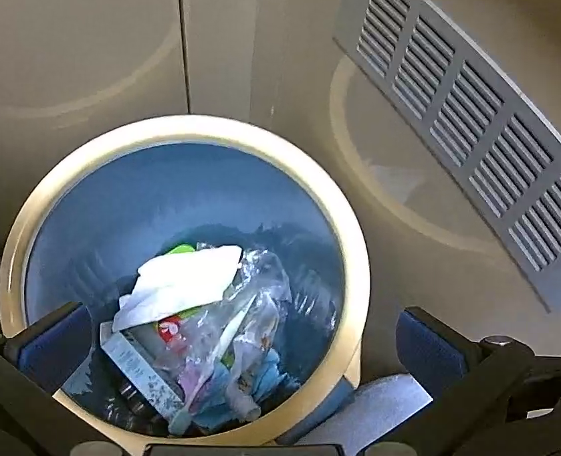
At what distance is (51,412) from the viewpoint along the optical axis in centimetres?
6.5

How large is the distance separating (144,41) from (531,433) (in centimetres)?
35.0

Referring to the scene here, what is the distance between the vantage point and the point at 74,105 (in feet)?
1.113

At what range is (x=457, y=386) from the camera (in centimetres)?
7.6

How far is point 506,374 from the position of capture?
3.08 inches

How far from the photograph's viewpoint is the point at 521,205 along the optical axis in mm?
249

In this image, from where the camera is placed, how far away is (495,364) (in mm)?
82

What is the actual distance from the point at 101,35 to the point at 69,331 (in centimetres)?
26.1

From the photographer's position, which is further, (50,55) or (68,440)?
(50,55)

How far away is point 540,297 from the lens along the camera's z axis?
262 mm

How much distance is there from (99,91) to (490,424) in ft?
1.143

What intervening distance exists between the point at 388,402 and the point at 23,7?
382 millimetres

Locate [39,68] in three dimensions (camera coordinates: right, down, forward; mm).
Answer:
(-157, -103, 291)

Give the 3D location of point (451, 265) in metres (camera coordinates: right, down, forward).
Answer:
(0.116, 0.026, 0.329)

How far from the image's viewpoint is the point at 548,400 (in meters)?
0.080

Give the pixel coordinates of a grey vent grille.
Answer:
(484,126)
